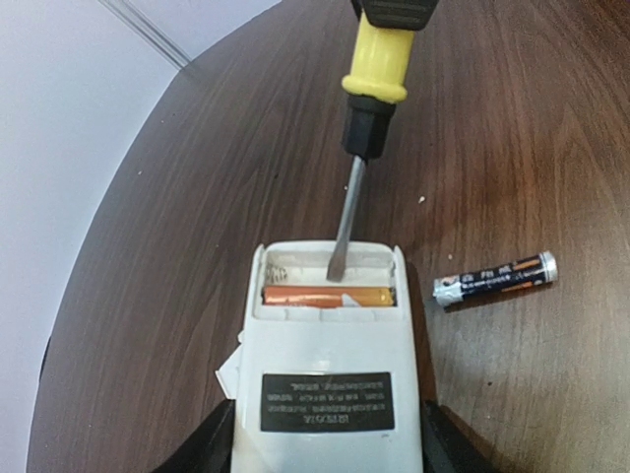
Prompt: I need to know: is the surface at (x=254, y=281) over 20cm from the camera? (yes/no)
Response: no

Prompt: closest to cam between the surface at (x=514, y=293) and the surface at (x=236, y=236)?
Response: the surface at (x=514, y=293)

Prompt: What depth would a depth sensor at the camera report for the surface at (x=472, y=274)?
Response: 10.3cm

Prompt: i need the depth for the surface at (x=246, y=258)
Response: 18.4cm

